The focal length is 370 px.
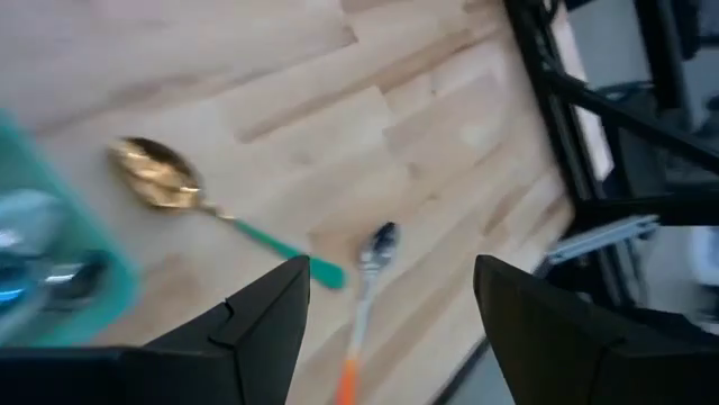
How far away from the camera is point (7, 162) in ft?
0.67

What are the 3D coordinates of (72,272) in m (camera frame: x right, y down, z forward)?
(-0.171, 0.039, 0.212)

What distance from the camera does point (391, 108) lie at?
37.4 centimetres

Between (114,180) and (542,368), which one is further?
(114,180)

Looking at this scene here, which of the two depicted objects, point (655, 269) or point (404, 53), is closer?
point (404, 53)

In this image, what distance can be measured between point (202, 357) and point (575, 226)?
2.083 feet

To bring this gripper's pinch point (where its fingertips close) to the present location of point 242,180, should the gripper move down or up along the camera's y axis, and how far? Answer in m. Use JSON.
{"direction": "up", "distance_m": 0.039}

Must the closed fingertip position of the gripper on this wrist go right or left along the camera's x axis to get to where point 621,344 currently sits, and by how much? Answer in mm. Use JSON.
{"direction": "right", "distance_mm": 32}

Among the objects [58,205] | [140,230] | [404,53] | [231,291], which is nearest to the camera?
[58,205]

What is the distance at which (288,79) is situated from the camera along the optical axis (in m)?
0.31

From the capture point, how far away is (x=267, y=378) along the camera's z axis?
72 millimetres

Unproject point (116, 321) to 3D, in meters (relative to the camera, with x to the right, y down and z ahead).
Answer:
(-0.157, 0.074, 0.230)

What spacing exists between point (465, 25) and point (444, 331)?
0.37 meters

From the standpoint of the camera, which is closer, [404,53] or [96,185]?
[96,185]

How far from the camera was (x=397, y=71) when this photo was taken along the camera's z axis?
1.251 feet

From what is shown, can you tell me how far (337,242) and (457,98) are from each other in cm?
23.8

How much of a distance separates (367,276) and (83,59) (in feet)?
0.88

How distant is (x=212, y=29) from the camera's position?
0.28 m

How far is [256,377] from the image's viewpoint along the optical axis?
0.215 feet

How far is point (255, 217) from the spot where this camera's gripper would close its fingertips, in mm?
201

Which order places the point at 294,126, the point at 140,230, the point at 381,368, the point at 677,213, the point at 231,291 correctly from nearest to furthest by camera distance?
the point at 140,230 < the point at 231,291 < the point at 294,126 < the point at 381,368 < the point at 677,213

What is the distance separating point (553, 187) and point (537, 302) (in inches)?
21.29

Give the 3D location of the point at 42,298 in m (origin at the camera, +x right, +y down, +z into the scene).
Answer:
(-0.178, 0.052, 0.200)

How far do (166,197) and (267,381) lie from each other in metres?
0.20

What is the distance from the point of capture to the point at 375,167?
0.36 metres

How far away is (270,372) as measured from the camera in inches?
2.85

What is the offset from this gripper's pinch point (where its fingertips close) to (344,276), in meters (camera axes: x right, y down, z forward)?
(-0.027, 0.044, 0.220)
